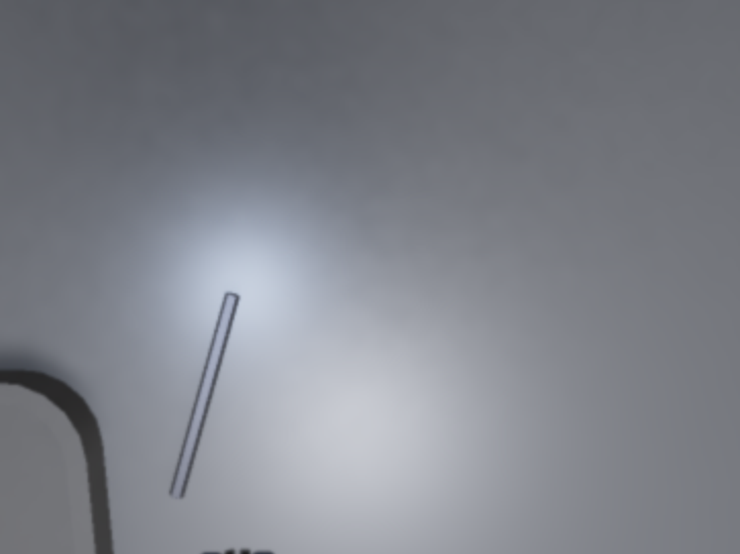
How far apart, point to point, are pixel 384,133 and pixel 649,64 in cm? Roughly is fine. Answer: About 8 centimetres.
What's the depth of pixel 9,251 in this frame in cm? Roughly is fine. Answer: About 22 centimetres.
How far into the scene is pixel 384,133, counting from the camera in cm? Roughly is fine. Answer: About 22 centimetres.
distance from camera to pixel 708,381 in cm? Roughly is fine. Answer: About 24 centimetres.
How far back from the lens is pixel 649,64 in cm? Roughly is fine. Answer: About 22 centimetres.
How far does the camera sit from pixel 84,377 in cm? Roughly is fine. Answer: About 22 centimetres.
